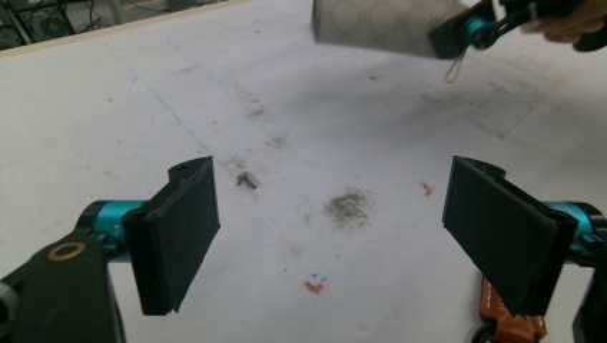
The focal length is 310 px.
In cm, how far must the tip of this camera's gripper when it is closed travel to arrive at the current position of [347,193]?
8.4

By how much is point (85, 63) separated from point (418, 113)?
315 mm

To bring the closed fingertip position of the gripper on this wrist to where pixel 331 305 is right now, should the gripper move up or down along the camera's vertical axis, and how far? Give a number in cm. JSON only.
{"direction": "down", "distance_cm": 5.6}

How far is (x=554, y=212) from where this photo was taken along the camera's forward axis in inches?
2.74

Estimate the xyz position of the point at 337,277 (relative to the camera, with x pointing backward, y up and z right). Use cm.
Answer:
(-15.7, -5.4, 1.7)

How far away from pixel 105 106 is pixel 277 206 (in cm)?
17.5

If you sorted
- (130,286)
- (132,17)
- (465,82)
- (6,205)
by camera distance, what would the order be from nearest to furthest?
(130,286) < (6,205) < (465,82) < (132,17)

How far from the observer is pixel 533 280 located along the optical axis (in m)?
0.071

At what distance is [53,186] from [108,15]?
1.938m

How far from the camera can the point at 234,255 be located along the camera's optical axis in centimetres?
16.4

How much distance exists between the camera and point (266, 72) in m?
0.296

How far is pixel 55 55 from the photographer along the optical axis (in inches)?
12.15

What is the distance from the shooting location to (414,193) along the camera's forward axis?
7.75 inches

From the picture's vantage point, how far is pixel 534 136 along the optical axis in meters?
0.241

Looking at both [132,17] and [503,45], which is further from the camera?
[132,17]

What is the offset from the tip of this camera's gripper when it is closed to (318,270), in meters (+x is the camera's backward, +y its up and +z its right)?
(-0.045, -0.043, -0.002)

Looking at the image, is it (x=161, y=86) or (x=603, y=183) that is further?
(x=161, y=86)

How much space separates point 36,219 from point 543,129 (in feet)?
1.174

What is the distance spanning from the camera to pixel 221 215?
0.594ft

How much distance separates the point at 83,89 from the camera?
0.877 ft

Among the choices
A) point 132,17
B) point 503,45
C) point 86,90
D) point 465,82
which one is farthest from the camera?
point 132,17

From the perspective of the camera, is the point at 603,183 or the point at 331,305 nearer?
the point at 331,305

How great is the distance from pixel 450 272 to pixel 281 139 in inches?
5.43

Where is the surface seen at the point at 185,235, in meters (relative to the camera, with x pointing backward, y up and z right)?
(-0.082, -0.017, -0.031)

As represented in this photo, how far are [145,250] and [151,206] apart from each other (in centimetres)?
1.0

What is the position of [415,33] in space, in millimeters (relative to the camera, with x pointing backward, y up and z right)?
(-212, 95, 77)

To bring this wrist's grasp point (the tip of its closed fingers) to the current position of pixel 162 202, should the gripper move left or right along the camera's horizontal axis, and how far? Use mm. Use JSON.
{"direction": "left", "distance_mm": 43}
